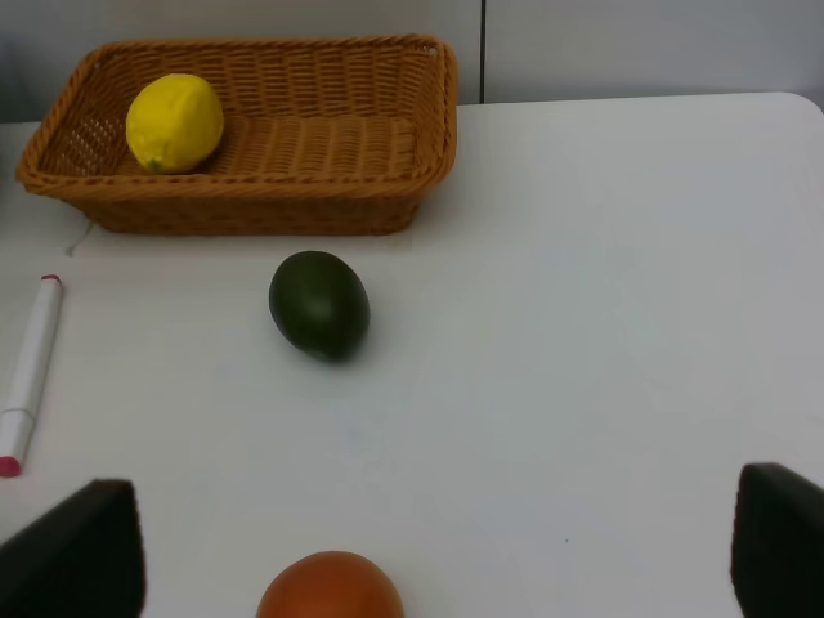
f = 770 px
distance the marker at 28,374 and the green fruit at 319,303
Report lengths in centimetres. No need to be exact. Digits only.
19

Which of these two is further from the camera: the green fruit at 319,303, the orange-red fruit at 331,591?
green fruit

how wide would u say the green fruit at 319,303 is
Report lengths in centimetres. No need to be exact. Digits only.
7

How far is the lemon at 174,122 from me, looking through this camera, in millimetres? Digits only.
593

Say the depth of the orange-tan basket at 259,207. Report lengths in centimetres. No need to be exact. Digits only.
55

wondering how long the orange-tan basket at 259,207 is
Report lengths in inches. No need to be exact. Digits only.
13

